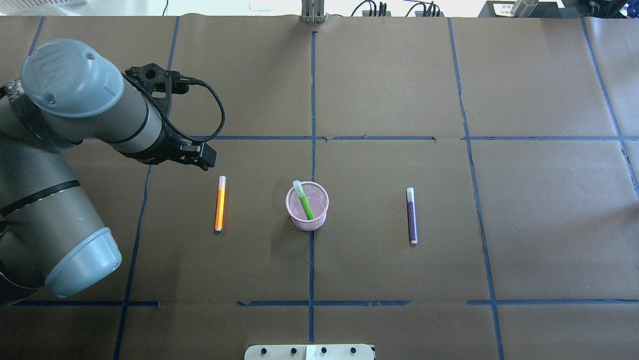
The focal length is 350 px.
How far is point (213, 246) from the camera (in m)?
0.80
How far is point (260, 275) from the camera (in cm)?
77.5
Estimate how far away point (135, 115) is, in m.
0.41
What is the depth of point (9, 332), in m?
0.73
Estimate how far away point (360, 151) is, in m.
0.89
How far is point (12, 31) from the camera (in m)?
1.02
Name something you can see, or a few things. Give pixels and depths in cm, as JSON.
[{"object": "orange highlighter pen", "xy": [218, 223], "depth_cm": 80.9}, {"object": "purple highlighter pen", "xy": [410, 194], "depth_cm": 84.0}, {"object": "aluminium frame post", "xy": [312, 11], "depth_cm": 99.3}, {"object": "steel cup", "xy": [521, 8], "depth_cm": 107.4}]
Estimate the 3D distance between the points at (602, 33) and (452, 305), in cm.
92.6
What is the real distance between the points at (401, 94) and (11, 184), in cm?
83.1
